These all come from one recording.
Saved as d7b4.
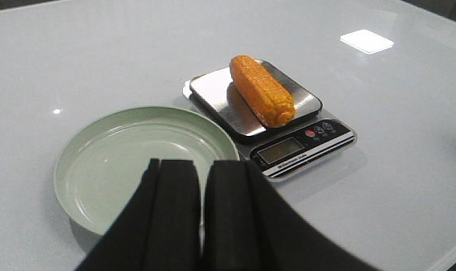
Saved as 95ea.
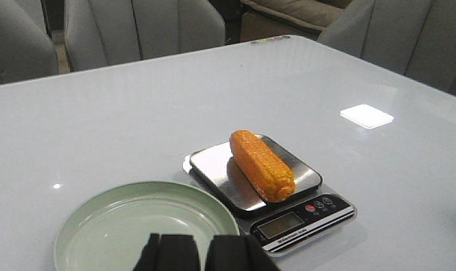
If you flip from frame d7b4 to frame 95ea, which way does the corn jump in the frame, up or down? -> down
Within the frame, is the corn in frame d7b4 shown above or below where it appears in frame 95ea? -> above
